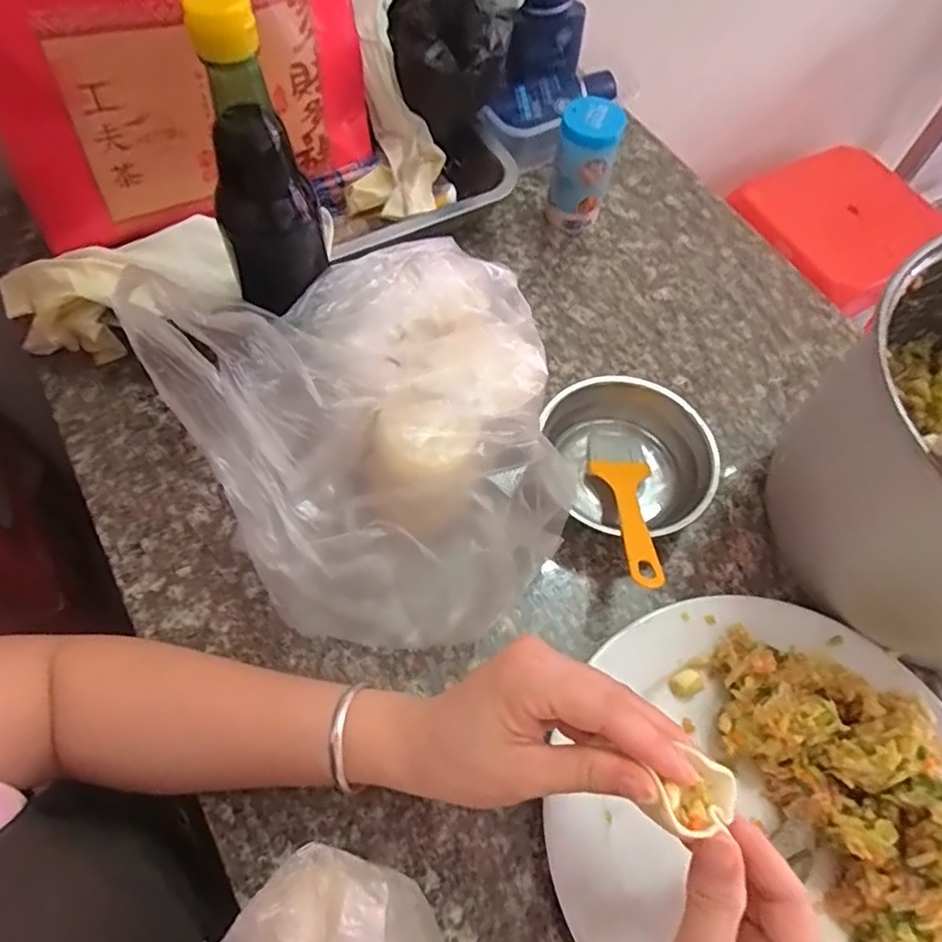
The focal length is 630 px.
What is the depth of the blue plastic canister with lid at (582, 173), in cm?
52.1
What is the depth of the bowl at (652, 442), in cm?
43.7
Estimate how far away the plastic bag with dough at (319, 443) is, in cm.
39.9
